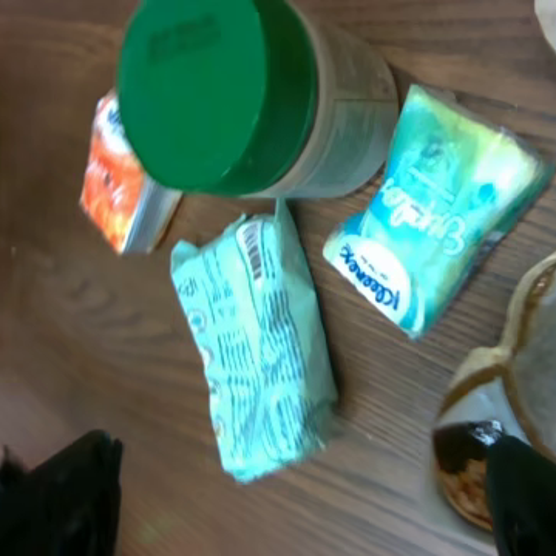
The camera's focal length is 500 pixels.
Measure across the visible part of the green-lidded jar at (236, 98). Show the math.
Actual size ≈ 9.7 cm
Edge pixels: (119, 98), (396, 98)
Apparent size = 396 - 119 = 277 px
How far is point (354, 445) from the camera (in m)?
0.231
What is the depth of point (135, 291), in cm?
31.2
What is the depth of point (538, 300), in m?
0.147
